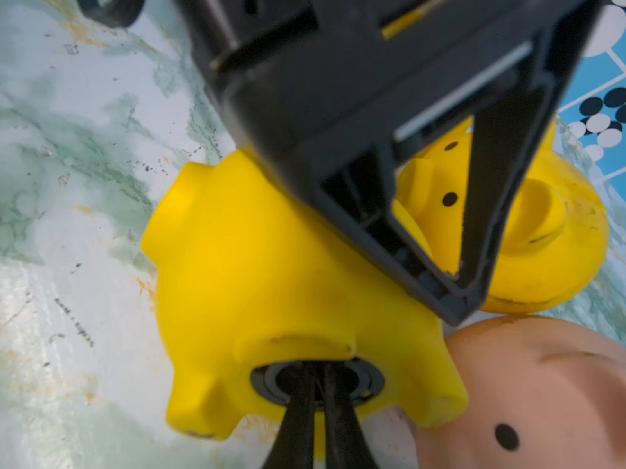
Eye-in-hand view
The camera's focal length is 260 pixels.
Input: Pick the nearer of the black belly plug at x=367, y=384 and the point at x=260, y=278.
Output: The point at x=260, y=278.
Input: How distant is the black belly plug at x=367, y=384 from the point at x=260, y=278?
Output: 53 millimeters.
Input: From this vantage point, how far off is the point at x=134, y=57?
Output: 183 millimeters.
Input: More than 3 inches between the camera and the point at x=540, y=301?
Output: Yep.
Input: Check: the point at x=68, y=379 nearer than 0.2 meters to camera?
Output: Yep.
